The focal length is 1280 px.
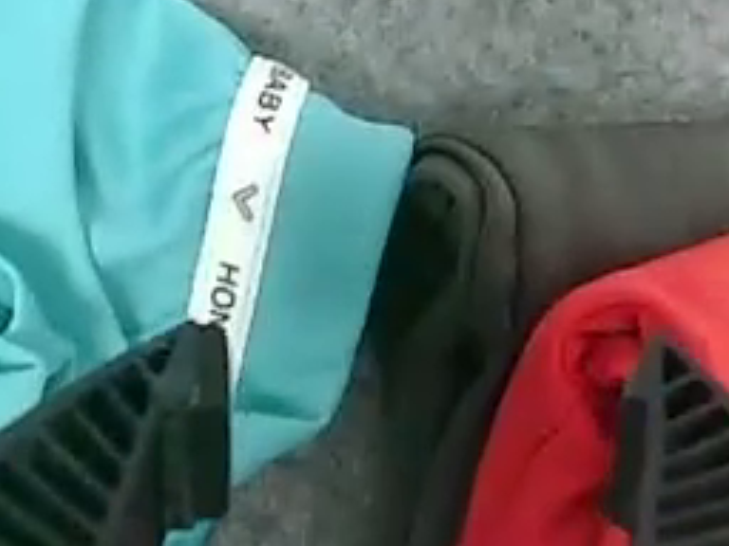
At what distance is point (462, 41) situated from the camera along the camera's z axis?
226mm

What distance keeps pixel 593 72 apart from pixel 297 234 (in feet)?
0.250

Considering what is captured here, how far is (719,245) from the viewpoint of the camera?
0.190 m

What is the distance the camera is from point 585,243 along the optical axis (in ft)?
0.628

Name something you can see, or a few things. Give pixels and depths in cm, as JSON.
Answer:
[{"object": "dark cloth", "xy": [690, 186], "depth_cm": 21.1}]

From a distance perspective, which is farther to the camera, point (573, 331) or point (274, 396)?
point (274, 396)

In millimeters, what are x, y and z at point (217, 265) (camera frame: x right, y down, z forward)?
(-21, -1, 187)

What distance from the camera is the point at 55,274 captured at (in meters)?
0.182

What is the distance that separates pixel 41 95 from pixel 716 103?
131mm

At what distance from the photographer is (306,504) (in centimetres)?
21.8

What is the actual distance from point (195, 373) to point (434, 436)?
0.078m

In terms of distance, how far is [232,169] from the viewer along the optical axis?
186mm

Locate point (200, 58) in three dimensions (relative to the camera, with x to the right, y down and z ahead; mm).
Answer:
(-24, -32, 186)

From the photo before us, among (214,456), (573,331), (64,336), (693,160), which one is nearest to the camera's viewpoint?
(214,456)

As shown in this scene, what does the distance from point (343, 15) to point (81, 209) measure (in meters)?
0.062

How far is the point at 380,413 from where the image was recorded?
8.69 inches

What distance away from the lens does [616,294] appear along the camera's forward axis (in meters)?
0.163

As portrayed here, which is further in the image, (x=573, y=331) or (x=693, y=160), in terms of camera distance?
(x=693, y=160)
